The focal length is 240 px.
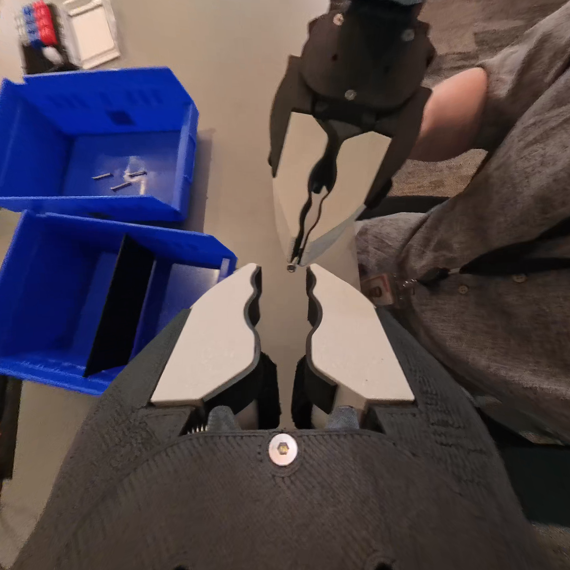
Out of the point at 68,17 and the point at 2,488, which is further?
the point at 68,17

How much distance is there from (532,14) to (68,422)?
7.982ft

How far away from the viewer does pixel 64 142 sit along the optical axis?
18.43 inches

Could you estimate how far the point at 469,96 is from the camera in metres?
0.282

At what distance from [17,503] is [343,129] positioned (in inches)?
25.90

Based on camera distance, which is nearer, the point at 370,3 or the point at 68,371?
the point at 370,3

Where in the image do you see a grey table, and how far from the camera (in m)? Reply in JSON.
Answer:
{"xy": [240, 92], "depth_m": 0.458}

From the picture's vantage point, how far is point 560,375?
206mm

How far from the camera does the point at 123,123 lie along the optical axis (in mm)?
442

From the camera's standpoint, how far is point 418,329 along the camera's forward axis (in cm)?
37.5

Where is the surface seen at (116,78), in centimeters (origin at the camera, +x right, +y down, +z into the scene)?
(-25.8, -31.7, 36.7)

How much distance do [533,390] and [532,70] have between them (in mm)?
321

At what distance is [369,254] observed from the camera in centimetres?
48.3

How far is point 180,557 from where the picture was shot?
37 millimetres

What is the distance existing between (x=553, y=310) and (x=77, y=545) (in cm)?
32.1

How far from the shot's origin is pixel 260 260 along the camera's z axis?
0.399 metres

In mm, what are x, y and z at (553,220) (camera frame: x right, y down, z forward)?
(237, -57, 211)

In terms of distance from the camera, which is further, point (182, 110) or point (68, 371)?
point (182, 110)
